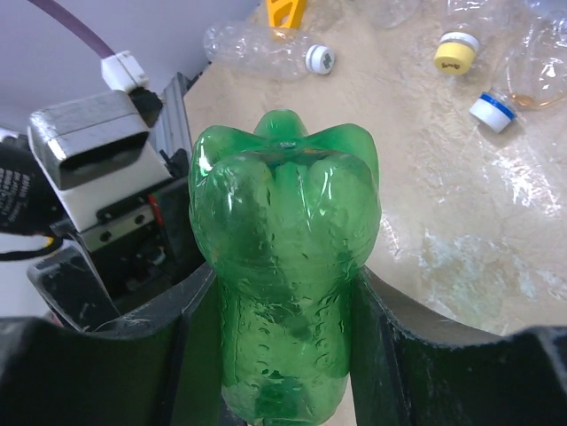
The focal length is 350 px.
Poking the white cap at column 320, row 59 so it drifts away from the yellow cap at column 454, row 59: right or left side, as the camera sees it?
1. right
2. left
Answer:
1
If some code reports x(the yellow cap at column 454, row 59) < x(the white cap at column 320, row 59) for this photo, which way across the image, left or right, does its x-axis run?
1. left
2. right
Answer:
1
